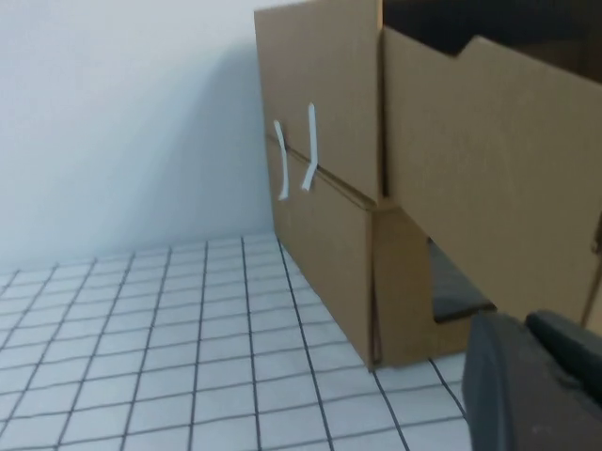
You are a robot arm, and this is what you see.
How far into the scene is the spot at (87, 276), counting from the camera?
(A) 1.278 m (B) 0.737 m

(B)

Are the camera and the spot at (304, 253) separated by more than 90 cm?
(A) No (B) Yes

(A)

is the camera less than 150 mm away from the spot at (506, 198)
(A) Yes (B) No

(B)

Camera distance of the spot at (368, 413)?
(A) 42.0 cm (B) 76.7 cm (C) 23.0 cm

(A)

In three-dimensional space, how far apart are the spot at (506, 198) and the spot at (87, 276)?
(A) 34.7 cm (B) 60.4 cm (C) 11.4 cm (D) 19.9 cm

(B)

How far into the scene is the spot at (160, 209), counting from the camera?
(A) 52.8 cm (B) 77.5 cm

(B)

